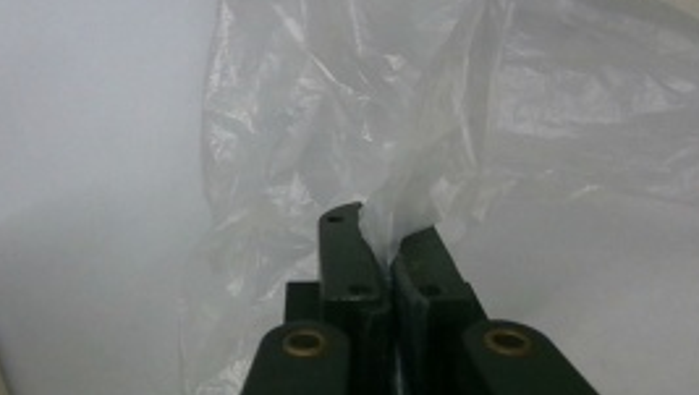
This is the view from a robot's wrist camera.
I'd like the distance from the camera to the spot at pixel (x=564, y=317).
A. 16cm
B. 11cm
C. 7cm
A. 16cm
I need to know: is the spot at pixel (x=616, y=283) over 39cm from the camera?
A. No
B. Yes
A. No
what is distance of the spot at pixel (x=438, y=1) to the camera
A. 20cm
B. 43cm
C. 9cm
A. 20cm
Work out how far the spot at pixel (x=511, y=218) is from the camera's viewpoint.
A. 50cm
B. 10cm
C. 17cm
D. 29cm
C. 17cm
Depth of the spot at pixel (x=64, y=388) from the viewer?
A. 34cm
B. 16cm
B. 16cm
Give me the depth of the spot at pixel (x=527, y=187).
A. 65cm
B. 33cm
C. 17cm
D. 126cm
C. 17cm
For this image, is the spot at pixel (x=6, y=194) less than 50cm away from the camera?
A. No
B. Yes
B. Yes
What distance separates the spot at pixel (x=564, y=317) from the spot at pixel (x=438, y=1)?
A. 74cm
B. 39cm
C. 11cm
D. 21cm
C. 11cm
